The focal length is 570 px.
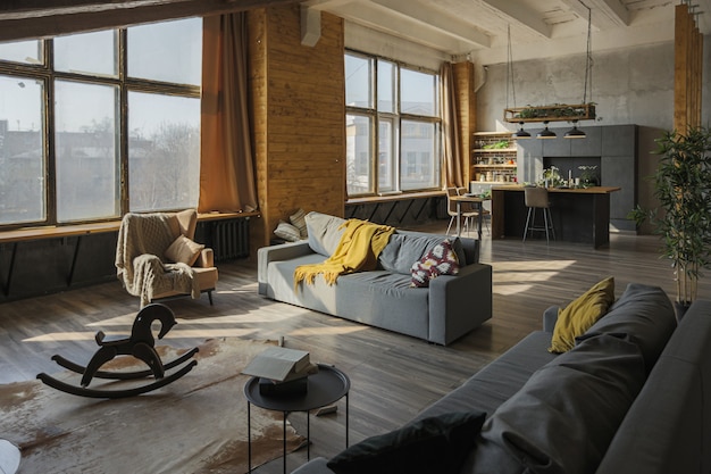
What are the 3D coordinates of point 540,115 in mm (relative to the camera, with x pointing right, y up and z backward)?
(3174, 2090, -9820)

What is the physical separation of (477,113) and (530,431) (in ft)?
42.1

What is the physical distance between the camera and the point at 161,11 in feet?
20.9

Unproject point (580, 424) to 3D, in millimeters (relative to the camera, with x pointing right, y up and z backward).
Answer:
(593, -493, -1501)

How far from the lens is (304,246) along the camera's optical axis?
6.34 meters

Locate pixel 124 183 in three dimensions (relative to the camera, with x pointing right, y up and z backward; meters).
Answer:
(-2.90, 0.67, -7.17)

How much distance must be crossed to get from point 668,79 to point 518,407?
1128 centimetres

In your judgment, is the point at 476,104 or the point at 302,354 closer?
the point at 302,354

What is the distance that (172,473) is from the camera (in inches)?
105

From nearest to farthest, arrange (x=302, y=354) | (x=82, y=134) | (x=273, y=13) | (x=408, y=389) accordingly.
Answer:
(x=302, y=354) → (x=408, y=389) → (x=82, y=134) → (x=273, y=13)

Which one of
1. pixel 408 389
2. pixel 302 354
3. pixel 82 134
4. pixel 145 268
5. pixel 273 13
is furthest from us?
pixel 273 13

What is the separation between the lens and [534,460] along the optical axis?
4.34ft

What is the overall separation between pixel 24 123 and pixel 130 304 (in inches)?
92.3

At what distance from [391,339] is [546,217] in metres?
6.43

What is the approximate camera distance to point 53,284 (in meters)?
6.43

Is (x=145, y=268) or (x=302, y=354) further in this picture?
(x=145, y=268)

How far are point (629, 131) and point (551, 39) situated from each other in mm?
2620

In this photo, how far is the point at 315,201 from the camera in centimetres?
902

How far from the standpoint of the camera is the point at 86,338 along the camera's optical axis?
4.78 m

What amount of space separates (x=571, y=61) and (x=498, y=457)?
12079 mm

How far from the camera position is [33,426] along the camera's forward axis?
313 centimetres

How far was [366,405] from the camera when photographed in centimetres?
346

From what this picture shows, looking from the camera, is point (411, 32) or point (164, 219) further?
point (411, 32)
